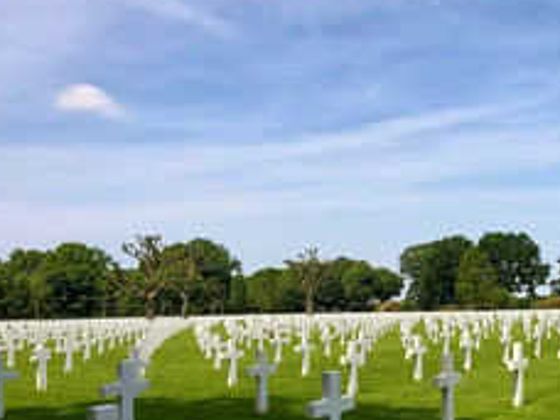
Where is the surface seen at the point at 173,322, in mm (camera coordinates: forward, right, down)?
(33082, -4336, 4858)

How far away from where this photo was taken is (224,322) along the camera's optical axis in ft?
97.1

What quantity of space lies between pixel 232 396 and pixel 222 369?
14.8 ft

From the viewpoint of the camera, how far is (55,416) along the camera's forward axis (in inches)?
432

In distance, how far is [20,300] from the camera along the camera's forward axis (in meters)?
78.9

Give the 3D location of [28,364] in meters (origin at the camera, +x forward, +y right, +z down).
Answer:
(20.41, -6.19, 4.01)

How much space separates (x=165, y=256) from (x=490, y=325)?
3327 centimetres

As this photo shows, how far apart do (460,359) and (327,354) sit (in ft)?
12.0

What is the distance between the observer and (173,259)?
58.4 meters

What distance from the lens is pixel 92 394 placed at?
13906 millimetres

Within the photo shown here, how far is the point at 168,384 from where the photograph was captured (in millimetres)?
14904

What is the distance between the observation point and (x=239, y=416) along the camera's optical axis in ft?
34.0

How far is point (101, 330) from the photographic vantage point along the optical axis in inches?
1130

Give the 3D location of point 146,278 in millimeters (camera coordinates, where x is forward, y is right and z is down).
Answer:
(56267, -9087, 5096)

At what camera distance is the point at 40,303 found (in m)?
80.1
